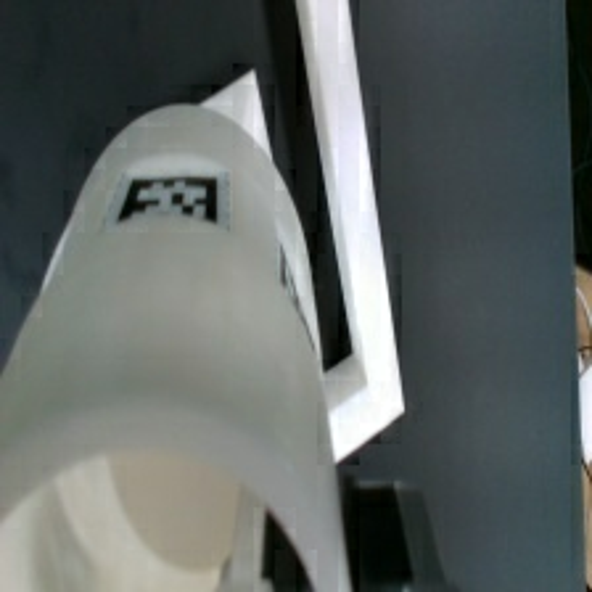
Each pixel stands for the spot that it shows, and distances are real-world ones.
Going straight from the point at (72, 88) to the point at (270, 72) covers 10.5 cm.
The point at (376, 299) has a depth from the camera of 24.0 cm.
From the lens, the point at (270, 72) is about 23.9 cm away.
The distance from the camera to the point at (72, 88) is 22.1 cm.
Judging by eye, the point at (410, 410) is 29.3 cm from the camera.
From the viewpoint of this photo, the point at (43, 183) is 22.6 cm away.
